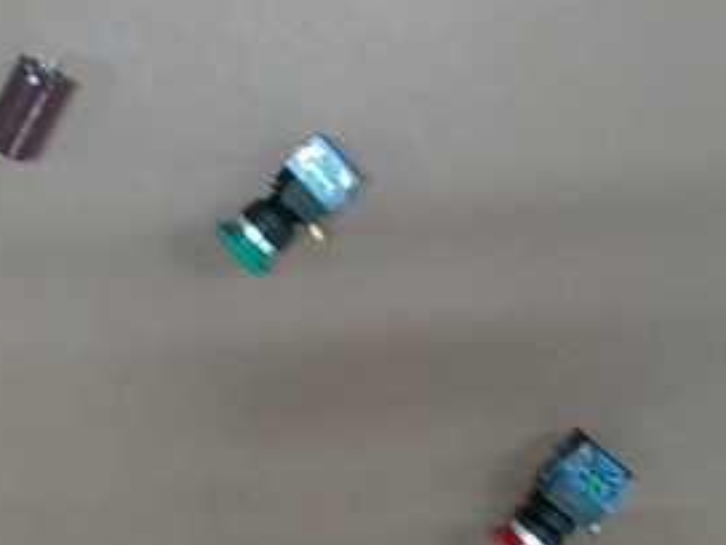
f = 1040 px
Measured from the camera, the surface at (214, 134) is 560 mm away.
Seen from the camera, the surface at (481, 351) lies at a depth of 587 mm.
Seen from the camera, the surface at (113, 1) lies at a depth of 545 mm.
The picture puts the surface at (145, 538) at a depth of 601 mm.
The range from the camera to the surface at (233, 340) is 581 mm.
